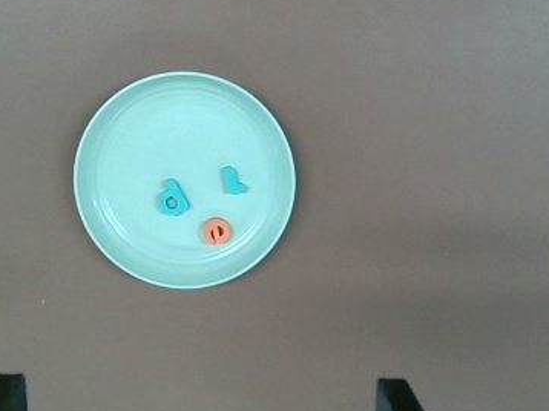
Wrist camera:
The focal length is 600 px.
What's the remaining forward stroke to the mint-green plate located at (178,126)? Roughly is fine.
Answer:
About 39 cm along the axis.
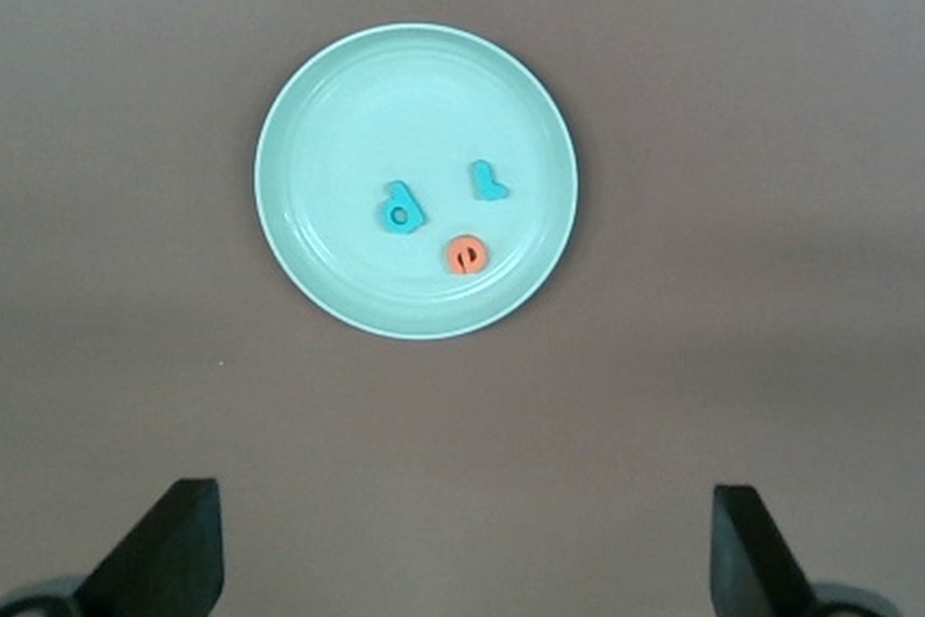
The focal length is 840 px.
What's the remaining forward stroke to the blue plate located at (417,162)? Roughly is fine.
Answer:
About 38 cm along the axis.
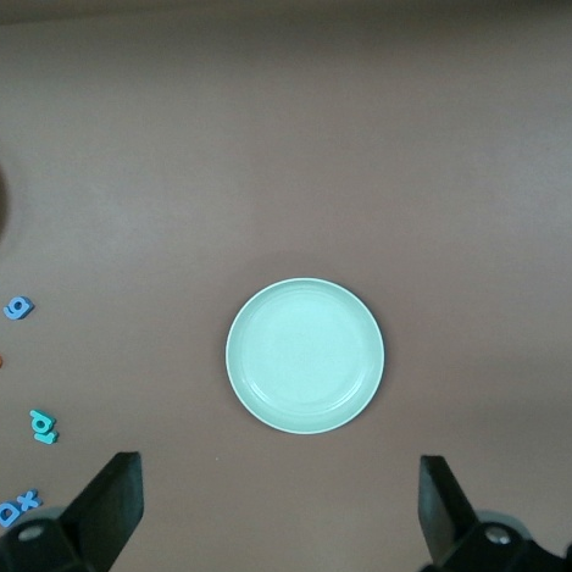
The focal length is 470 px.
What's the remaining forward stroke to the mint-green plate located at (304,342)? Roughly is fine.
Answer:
About 44 cm along the axis.
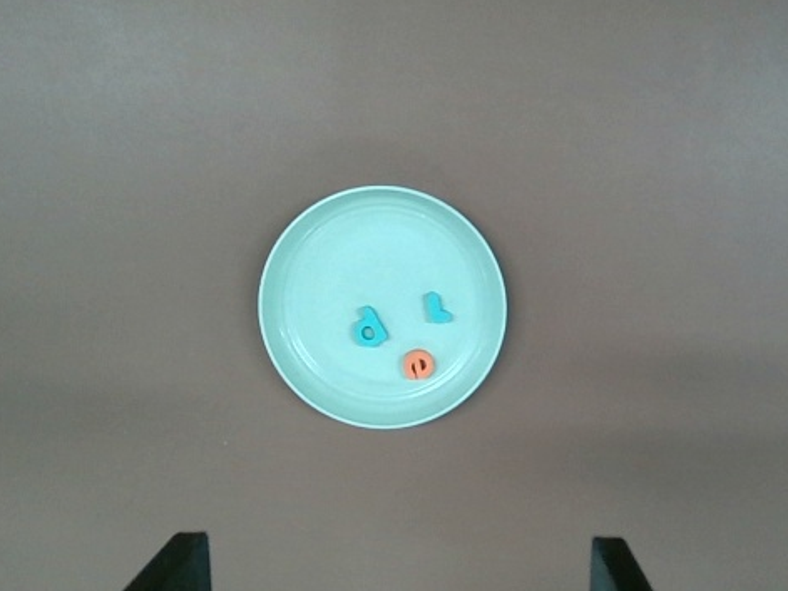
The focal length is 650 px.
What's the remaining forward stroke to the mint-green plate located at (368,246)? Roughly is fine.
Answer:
About 38 cm along the axis.
